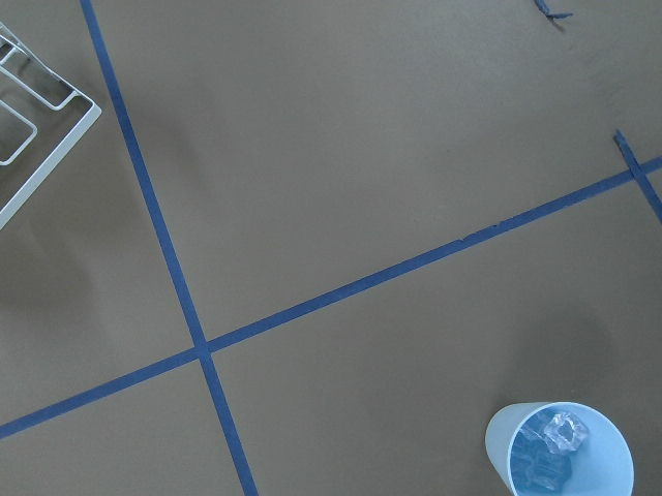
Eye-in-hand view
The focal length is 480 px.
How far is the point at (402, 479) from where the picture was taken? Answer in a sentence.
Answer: The z-distance from the camera to the point at (402, 479) is 36.9 cm.
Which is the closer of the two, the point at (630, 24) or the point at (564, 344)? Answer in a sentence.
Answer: The nearer to the camera, of the point at (630, 24) and the point at (564, 344), is the point at (564, 344).
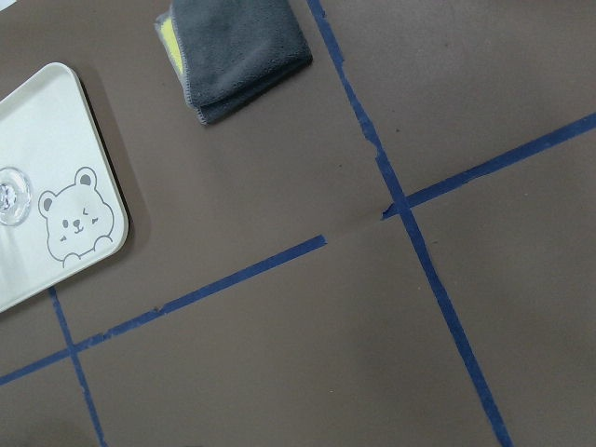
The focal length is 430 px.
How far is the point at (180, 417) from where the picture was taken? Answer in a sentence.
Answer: The z-distance from the camera to the point at (180, 417) is 43.2 cm.
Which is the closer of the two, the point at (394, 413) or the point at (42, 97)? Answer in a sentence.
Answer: The nearer to the camera, of the point at (394, 413) and the point at (42, 97), is the point at (394, 413).
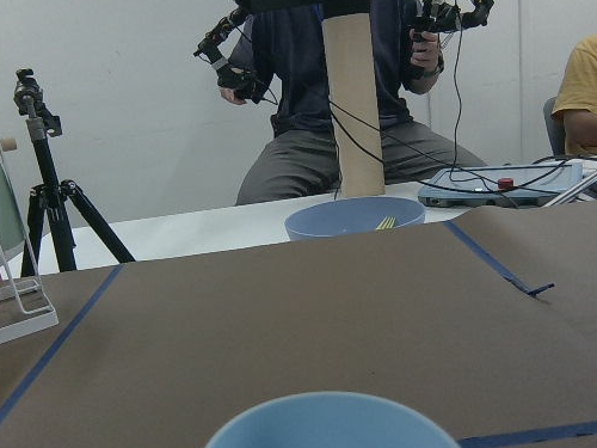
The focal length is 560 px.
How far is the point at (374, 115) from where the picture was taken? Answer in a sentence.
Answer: The z-distance from the camera to the point at (374, 115) is 122.9 cm.
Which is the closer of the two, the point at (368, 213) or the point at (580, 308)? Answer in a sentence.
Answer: The nearer to the camera, of the point at (368, 213) and the point at (580, 308), is the point at (580, 308).
